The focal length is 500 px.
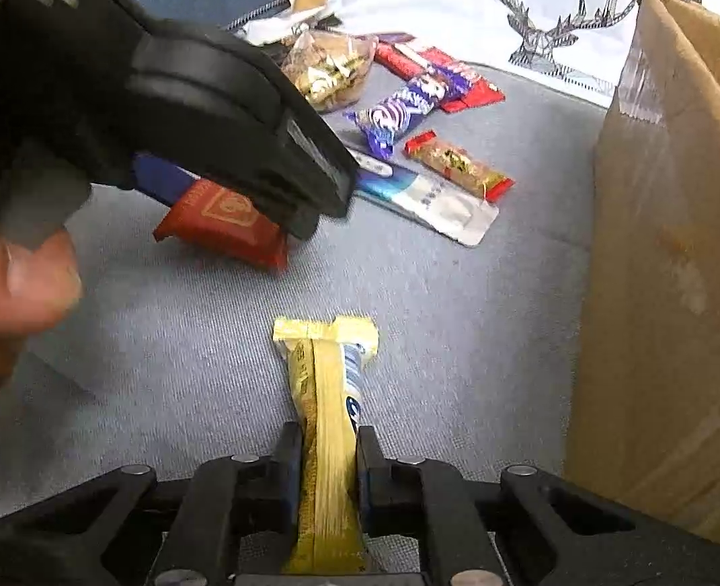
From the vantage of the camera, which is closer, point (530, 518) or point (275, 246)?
point (530, 518)

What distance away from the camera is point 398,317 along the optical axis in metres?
0.223

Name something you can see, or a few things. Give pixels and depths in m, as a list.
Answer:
- cardboard box [711,299]: 0.097 m
- yellow bar [328,460]: 0.120 m

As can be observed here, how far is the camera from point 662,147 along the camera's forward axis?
6.32 inches

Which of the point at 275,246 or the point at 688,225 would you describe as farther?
the point at 275,246

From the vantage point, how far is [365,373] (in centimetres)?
20.2

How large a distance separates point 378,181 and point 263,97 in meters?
0.174

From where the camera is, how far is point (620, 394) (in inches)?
5.66

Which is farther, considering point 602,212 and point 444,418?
point 602,212

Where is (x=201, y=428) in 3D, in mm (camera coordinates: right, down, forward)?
(-59, 51, 177)

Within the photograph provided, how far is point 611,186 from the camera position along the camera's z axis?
0.244 metres

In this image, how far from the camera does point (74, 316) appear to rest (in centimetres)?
20.6

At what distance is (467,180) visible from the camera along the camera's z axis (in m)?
0.289

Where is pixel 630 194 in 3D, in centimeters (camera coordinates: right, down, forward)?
(12.0, -4.5, 19.7)

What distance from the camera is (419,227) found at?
10.40 inches

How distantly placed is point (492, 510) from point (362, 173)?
224mm

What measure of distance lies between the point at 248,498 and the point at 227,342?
0.124 m

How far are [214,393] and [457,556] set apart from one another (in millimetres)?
145
